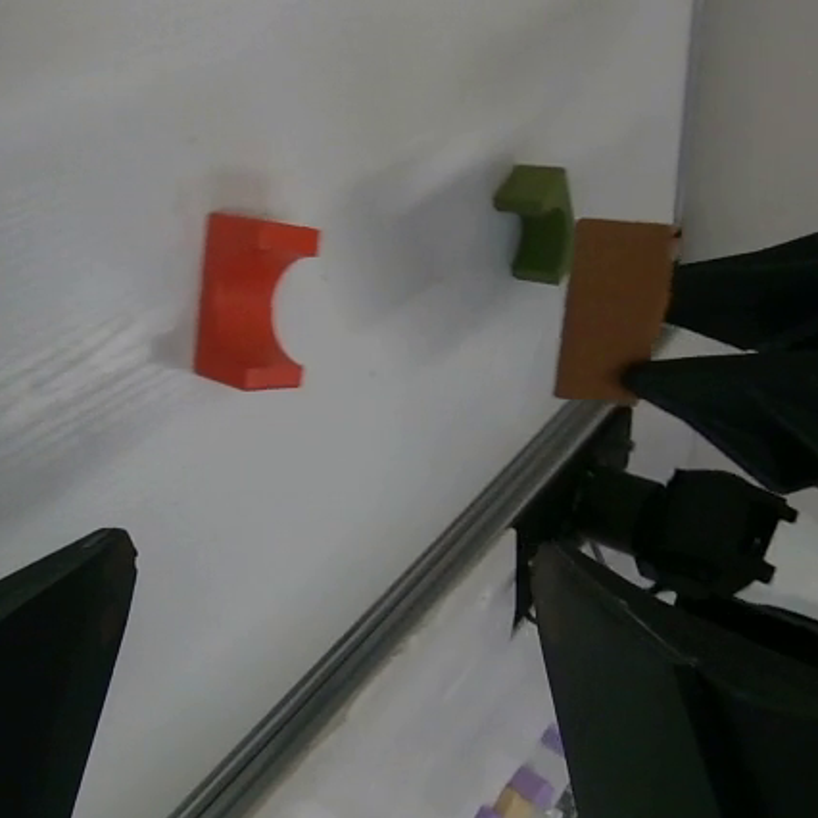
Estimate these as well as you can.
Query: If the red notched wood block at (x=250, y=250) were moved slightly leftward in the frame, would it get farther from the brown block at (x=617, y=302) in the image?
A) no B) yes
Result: B
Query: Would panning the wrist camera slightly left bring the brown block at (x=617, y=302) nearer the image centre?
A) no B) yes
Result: A
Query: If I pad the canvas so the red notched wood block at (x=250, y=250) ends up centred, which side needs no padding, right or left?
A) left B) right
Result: B
